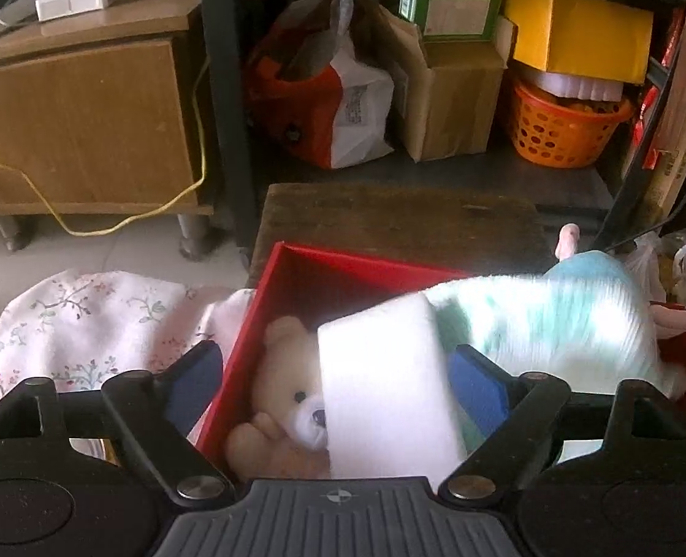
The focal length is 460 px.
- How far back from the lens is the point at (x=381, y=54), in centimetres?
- about 57cm
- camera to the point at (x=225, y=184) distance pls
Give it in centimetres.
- about 58cm
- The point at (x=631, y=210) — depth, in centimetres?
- about 58cm
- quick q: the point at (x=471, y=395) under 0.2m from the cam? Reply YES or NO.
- YES
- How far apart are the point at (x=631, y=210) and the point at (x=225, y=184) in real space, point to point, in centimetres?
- about 58cm
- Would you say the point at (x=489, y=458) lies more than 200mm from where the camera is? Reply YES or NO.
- NO
